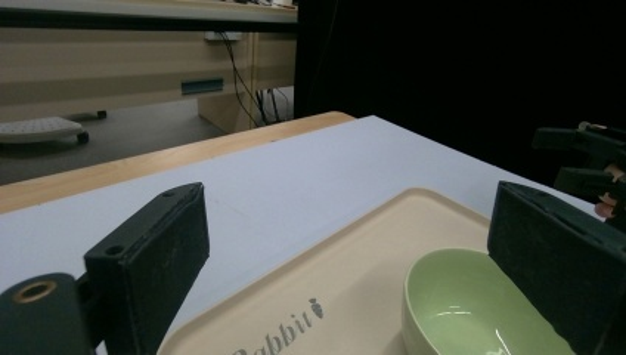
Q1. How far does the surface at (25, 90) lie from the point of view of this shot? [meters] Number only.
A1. 1.023

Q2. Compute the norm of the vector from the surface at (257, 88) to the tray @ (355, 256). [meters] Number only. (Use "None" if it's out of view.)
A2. 1.427

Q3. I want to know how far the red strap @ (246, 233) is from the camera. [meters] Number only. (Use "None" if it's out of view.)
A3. None

